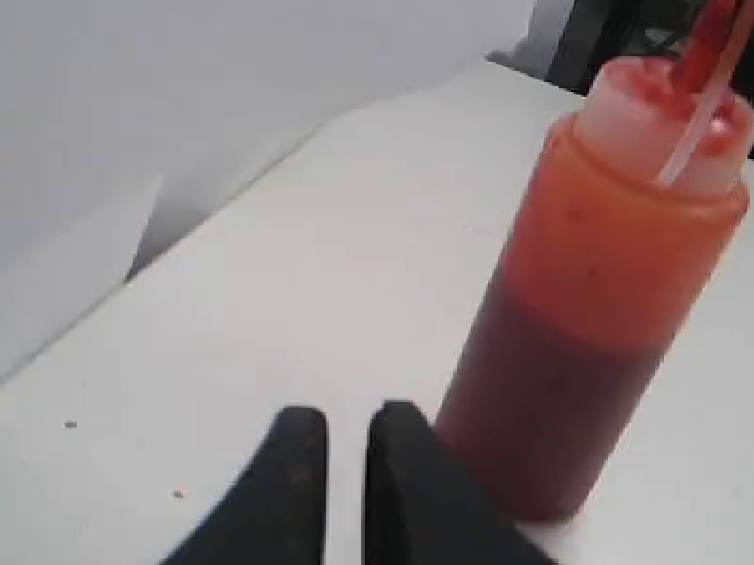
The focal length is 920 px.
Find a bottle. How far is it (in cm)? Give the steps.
Pixel: (635, 204)
Endpoints: (536, 172), (712, 270)
Apparent size = √((712 - 536)² + (270 - 172)²) = 201 px
Real size ≈ 6.5 cm
Distance = focal length × real size / apparent size = 920 × 6.5 / 201 = 29.8 cm
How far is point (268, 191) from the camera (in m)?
0.54
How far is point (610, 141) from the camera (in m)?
0.29
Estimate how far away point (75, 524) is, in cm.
32.6
